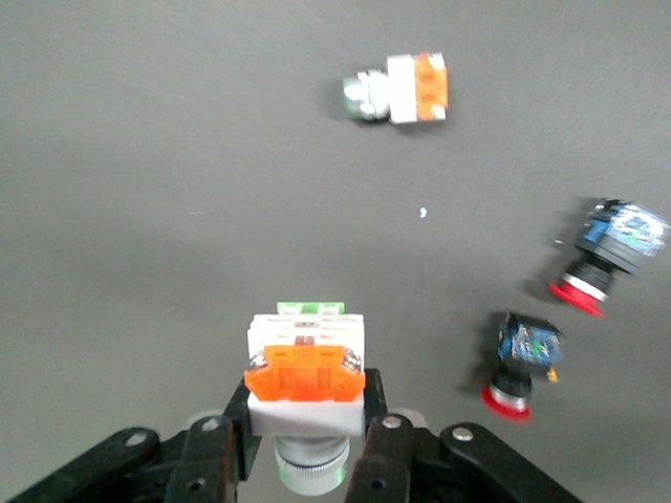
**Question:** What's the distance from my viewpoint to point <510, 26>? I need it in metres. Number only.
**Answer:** 0.258

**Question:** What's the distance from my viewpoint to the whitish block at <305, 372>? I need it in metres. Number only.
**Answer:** 0.120

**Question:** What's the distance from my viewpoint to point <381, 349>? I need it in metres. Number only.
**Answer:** 0.330

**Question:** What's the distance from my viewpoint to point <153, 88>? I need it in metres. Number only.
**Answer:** 0.279

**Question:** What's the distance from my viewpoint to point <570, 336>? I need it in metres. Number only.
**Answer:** 0.319

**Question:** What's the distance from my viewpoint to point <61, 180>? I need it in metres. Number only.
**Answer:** 0.301

